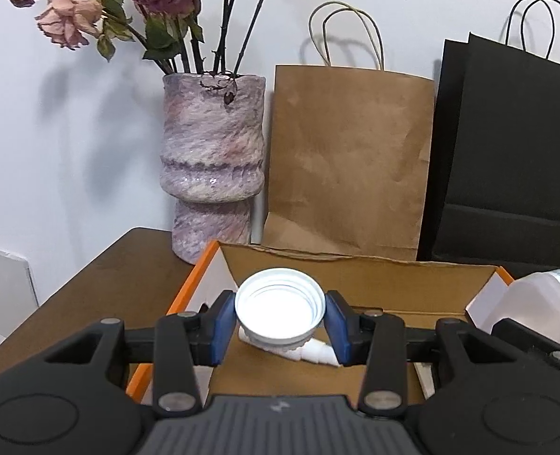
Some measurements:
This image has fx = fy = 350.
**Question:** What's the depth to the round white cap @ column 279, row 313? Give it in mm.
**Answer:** roughly 144 mm

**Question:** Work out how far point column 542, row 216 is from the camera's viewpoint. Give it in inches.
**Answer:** roughly 14.1 in

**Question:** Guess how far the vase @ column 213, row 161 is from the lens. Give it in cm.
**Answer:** roughly 38.1 cm

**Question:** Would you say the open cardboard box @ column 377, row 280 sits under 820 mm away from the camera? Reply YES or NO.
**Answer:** YES

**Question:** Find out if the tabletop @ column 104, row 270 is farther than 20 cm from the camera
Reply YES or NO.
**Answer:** YES

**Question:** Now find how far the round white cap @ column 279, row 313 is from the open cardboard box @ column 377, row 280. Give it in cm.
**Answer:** roughly 25.4 cm

